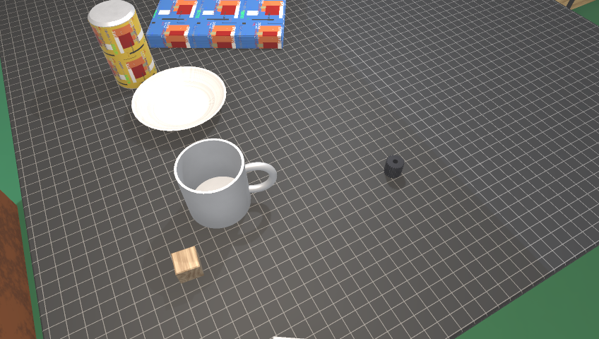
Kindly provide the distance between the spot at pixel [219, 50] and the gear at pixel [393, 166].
roughly 386 mm
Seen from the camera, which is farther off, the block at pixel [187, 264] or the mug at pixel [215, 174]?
the mug
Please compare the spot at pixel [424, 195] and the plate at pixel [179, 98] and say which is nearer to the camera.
the spot at pixel [424, 195]
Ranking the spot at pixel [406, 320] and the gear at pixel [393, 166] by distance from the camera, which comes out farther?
the gear at pixel [393, 166]
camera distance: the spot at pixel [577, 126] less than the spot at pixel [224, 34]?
yes
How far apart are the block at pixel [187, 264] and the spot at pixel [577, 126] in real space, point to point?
roughly 588 mm
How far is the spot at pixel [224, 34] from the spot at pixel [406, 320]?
roughly 541 mm
